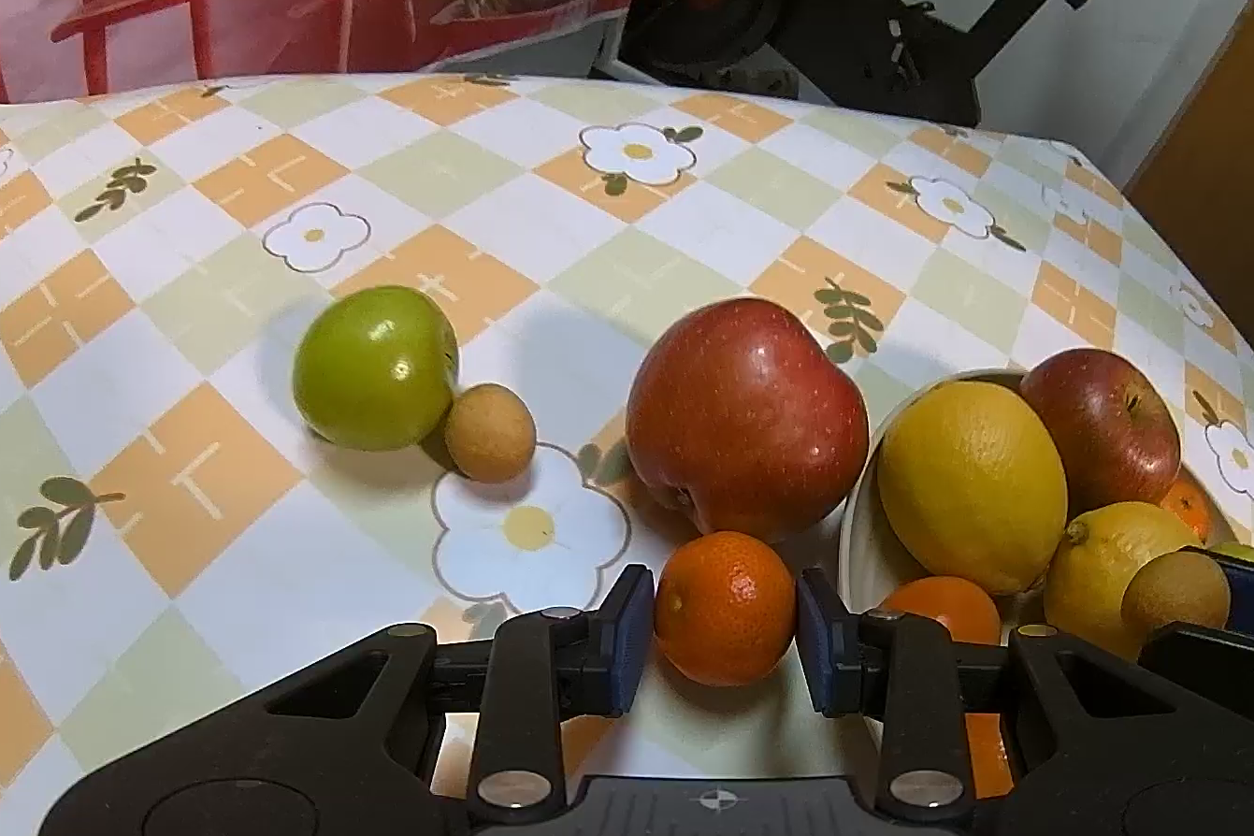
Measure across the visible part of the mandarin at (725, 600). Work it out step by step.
Real size ≈ 3.4 cm
Endpoints: (725, 531), (725, 686)
Size in pixels = 686 − 531 = 155 px
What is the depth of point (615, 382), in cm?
22.6
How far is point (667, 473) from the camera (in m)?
0.174
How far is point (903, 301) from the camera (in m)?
0.297
